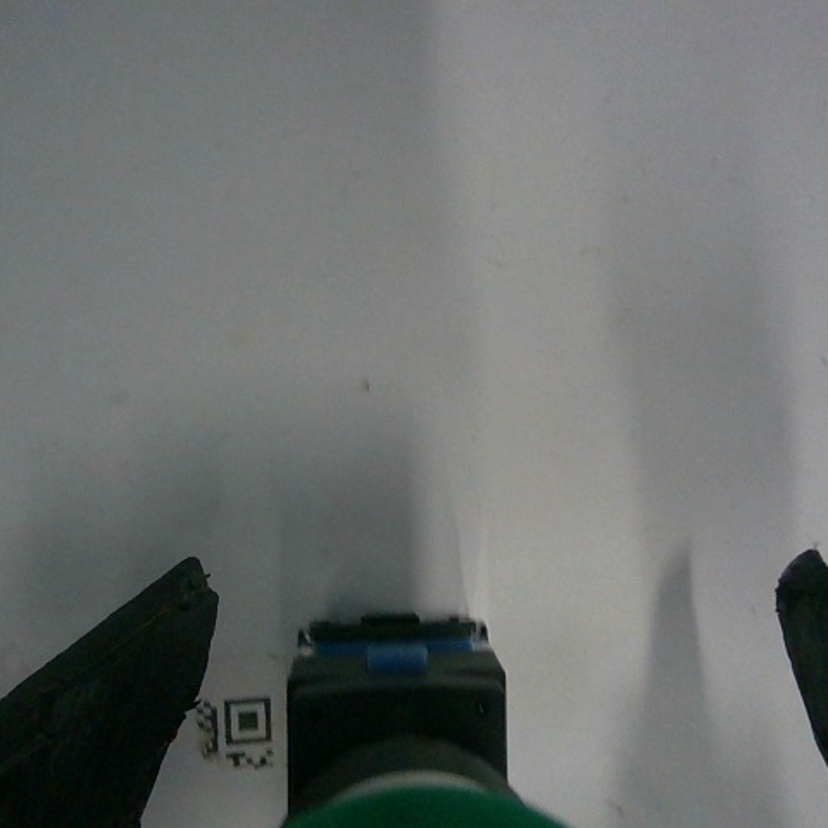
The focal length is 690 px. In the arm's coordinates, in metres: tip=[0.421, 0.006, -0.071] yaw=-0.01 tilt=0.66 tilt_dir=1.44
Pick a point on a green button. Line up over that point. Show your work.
Green button: at (397, 727)
Spot straight below the gripper: (473, 571)
Offset right in the picture ≈ -0.014 m
Offset up in the picture ≈ -0.019 m
Picture right, in the arm's axes = (cos(yaw), sin(yaw)) = (cos(-0.01), sin(-0.01)) = (1.000, -0.010)
Picture up, in the arm's axes = (-sin(yaw), cos(yaw)) = (0.010, 1.000)
Move = offset right × picture right + offset up × picture up = -0.014 × (1.000, -0.010) + (-0.019) × (0.010, 1.000) = (-0.014, -0.019) m
Goal = tip + move = (0.421, 0.006) + (-0.014, -0.019) = (0.407, -0.013) m
Length of the move = √((-0.014)² + (-0.019)²) = 0.024 m
Lined up before moving (within 0.02 m)? 0.024 ≥ 0.02, so no
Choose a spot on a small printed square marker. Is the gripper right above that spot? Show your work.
Small printed square marker: at (244, 727)
Spot straight below the gripper: (473, 571)
Offset right in the picture ≈ -0.039 m
Offset up in the picture ≈ -0.026 m
Picture right, in the arm's axes = (cos(yaw), sin(yaw)) = (cos(-0.01), sin(-0.01)) = (1.000, -0.010)
Picture up, in the arm's axes = (-sin(yaw), cos(yaw)) = (0.010, 1.000)
Move = offset right × picture right + offset up × picture up = -0.039 × (1.000, -0.010) + (-0.026) × (0.010, 1.000) = (-0.039, -0.026) m
Goal = tip + move = (0.421, 0.006) + (-0.039, -0.026) = (0.382, -0.020) m
Length of the move = √((-0.039)² + (-0.026)²) = 0.047 m
Lined up (within 0.02 m)? 0.047 ≥ 0.02, so no
